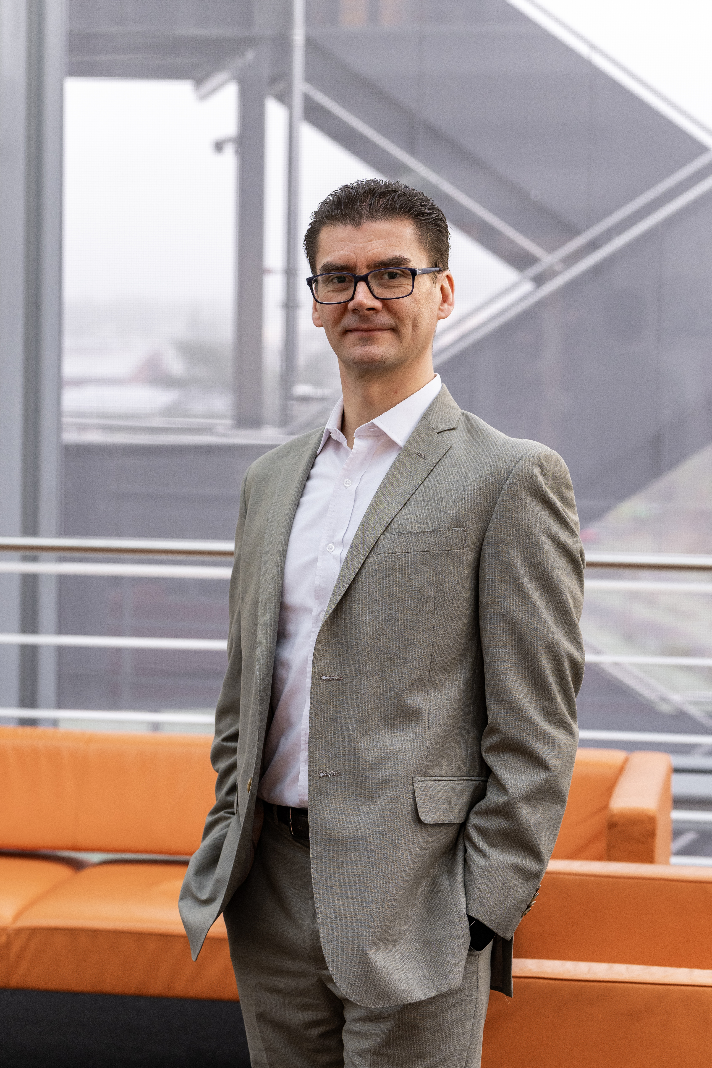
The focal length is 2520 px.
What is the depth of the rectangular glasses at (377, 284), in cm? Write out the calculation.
Endpoints: (306, 281), (443, 271)
Physical span ≈ 16.6 cm
Apparent span = √((443 − 306)² + (281 − 271)²) = 137 px
Distance from the camera = focal length × physical span ÷ apparent span = 2520 × 16.6 ÷ 137 = 305.3 cm
